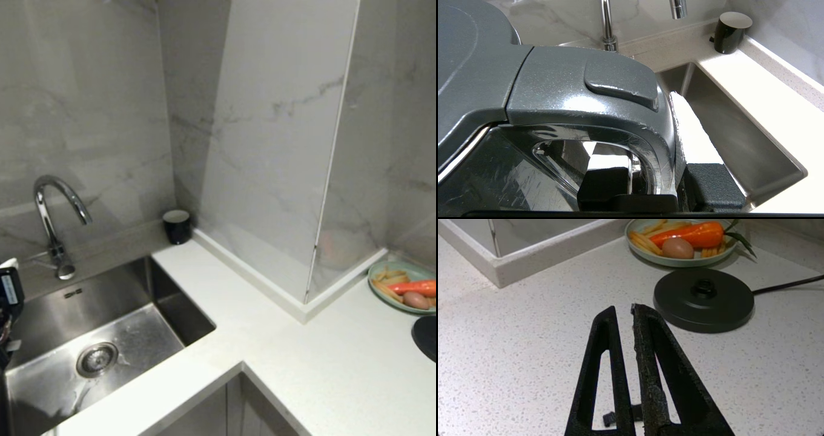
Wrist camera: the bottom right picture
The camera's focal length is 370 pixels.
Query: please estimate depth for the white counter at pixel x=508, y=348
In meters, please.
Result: 0.48
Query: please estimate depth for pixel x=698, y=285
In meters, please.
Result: 0.54
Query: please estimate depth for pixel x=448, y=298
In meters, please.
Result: 0.56
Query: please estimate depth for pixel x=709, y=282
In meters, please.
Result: 0.54
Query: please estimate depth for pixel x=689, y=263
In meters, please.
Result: 0.61
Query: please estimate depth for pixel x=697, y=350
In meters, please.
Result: 0.48
